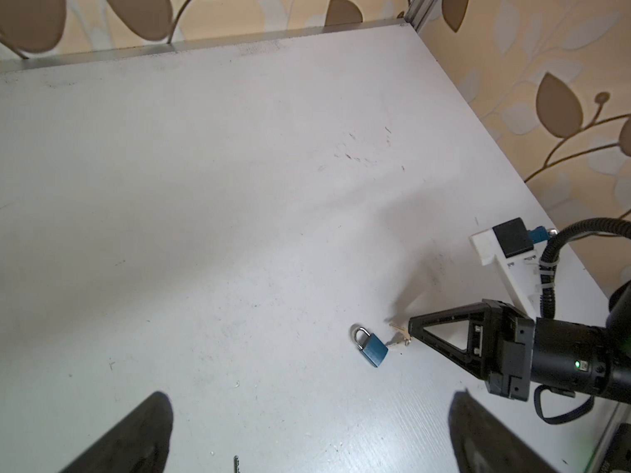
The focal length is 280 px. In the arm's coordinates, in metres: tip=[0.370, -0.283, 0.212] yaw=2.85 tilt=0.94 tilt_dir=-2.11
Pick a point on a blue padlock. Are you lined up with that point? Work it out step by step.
Blue padlock: pixel (372, 347)
Spot straight below the gripper: (244, 398)
Offset right in the picture ≈ 0.134 m
Offset up in the picture ≈ 0.044 m
Picture right, in the arm's axes = (cos(yaw), sin(yaw)) = (cos(2.85), sin(2.85)) = (-0.958, 0.287)
Picture up, in the arm's axes = (-sin(yaw), cos(yaw)) = (-0.287, -0.958)
Move = offset right × picture right + offset up × picture up = 0.134 × (-0.958, 0.287) + 0.044 × (-0.287, -0.958) = (-0.141, -0.004) m
Goal = tip + move = (0.370, -0.283) + (-0.141, -0.004) = (0.229, -0.287) m
Length of the move = √((-0.141)² + (-0.004)²) = 0.141 m
Lined up (within 0.02 m)? 0.141 ≥ 0.02, so no
